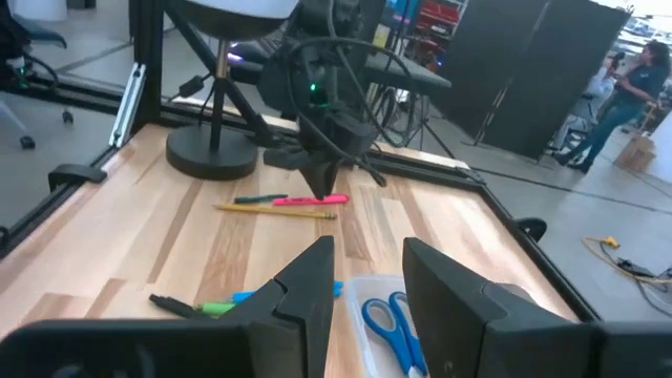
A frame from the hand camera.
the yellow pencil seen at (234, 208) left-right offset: left by 6 inches
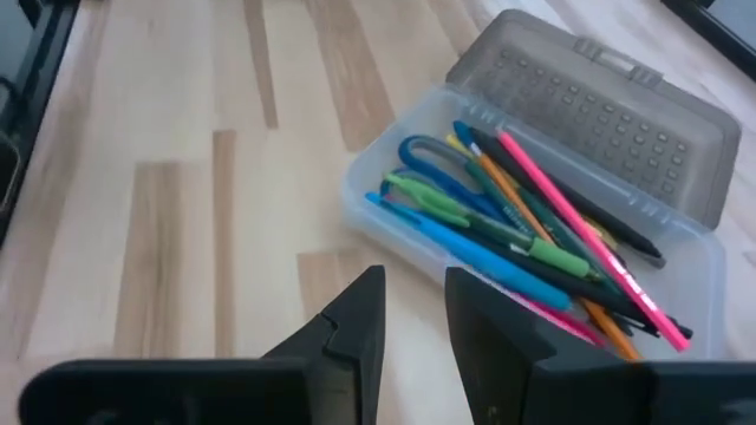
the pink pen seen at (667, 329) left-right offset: right by 6 inches
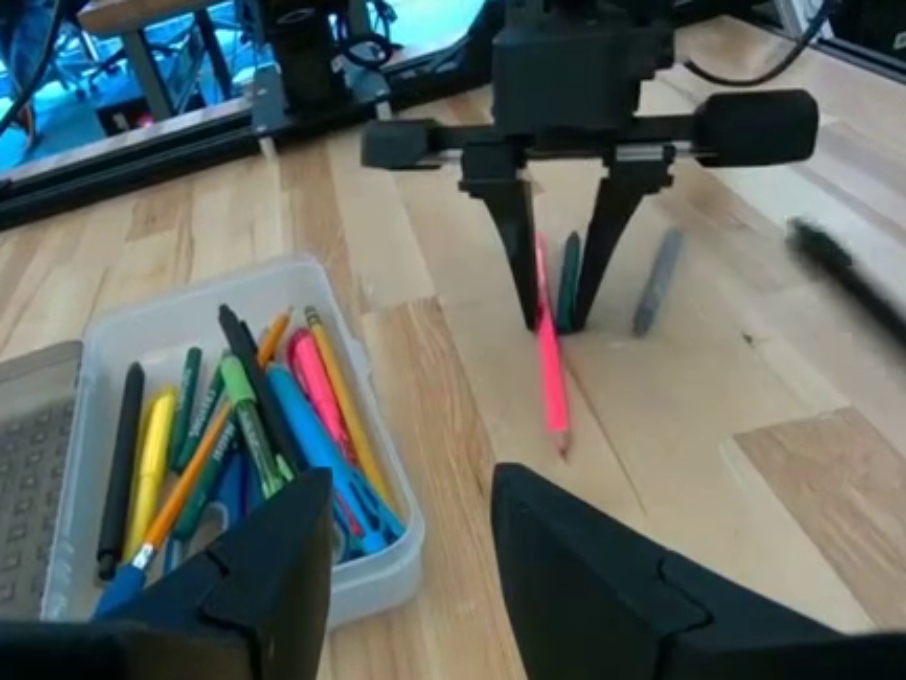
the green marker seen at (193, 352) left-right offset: left by 4 inches
